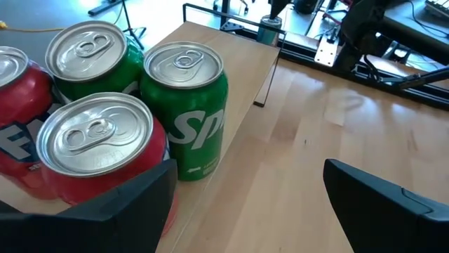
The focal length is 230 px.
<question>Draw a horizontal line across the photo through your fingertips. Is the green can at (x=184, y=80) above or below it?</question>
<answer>above</answer>
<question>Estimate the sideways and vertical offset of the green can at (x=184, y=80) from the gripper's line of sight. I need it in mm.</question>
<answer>left: 38 / up: 34</answer>
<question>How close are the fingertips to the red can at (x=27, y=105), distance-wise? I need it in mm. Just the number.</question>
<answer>138</answer>
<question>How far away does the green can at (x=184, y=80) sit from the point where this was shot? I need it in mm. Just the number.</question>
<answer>148</answer>
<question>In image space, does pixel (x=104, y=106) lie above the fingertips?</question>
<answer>yes</answer>
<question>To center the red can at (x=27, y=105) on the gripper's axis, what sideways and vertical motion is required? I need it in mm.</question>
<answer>left: 132 / up: 22</answer>
